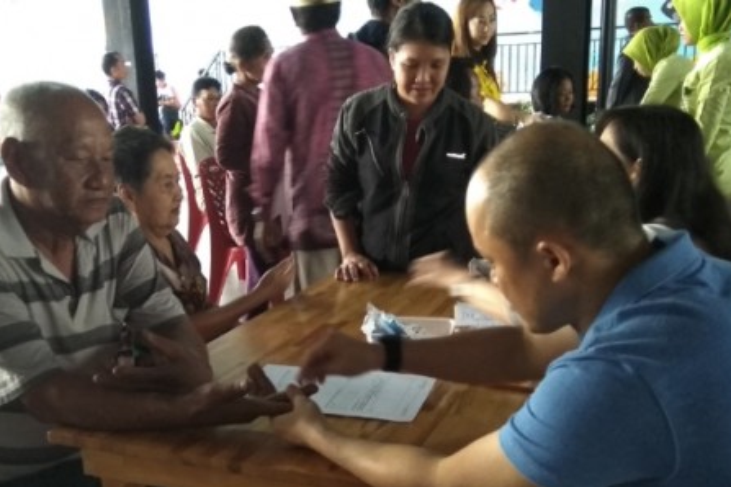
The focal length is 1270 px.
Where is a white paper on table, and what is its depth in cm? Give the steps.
Location: (363, 393)
Opposite edges: (270, 381), (424, 399)
Span in pixels = √((424 − 270)² + (399 − 381)²) = 155 px
Physical span ≈ 28.4 cm
Depth = focal length × physical span / span in pixels = 1270 × 28.4 / 155 = 232.7 cm
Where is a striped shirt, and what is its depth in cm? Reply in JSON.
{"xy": [12, 337], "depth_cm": 224.5}
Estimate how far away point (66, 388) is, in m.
2.23
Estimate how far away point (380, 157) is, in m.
3.12
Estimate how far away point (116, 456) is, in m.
2.23
